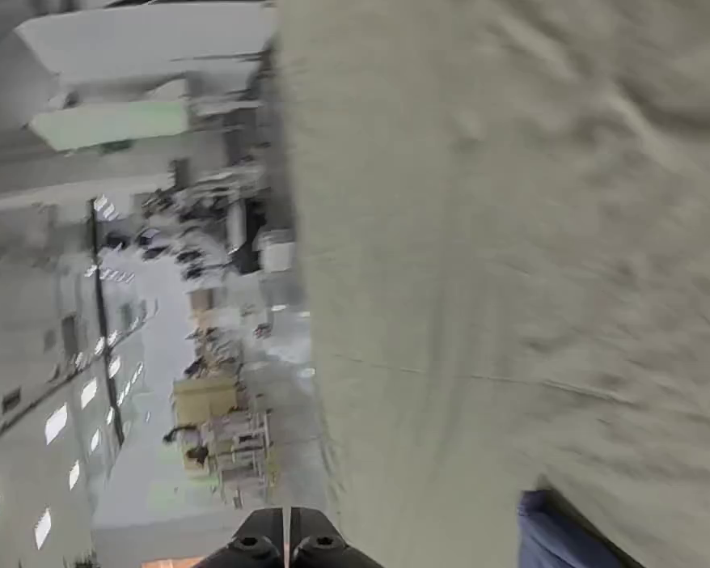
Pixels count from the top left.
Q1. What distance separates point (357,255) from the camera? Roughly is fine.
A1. About 26 inches.

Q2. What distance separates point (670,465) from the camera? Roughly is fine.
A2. About 10 inches.

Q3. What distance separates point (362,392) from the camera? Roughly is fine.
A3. About 29 inches.

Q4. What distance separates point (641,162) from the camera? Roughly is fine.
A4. About 9 inches.

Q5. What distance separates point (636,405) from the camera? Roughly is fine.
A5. About 11 inches.

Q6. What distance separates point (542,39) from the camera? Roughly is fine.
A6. About 11 inches.

